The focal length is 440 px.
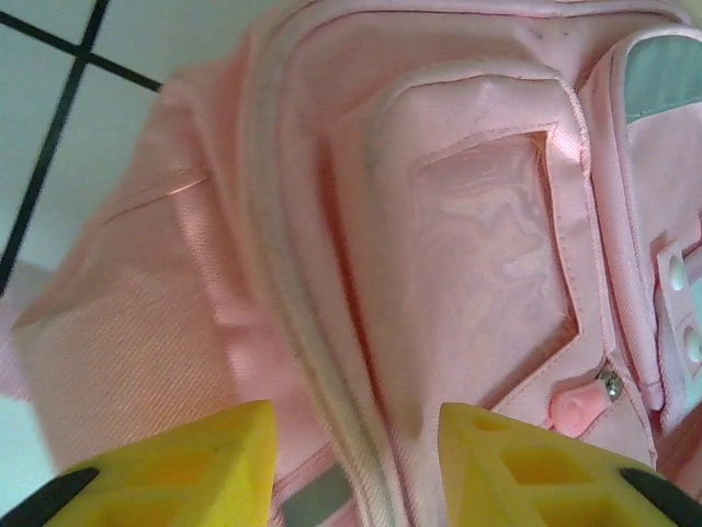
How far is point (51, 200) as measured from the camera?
0.143m

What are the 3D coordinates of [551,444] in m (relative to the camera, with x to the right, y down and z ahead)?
(0.034, 0.030, 0.072)

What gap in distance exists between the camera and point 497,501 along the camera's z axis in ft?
0.202

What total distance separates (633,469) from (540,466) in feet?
0.045

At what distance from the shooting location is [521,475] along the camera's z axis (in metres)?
0.073

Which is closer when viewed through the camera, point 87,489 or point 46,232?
point 87,489

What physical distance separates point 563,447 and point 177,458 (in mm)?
64

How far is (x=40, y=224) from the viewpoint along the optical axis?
0.141 m

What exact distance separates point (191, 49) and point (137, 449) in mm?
145

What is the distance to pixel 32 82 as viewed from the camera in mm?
139

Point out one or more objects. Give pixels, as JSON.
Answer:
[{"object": "translucent pocket panel", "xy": [494, 242]}]

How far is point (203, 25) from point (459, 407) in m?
0.160

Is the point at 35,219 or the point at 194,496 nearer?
the point at 194,496

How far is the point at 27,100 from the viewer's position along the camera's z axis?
0.139m

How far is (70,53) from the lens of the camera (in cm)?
14.4

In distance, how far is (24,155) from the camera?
0.139 metres

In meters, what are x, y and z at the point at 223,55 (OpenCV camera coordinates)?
(-0.048, -0.081, 0.166)

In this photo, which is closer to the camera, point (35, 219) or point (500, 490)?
point (500, 490)
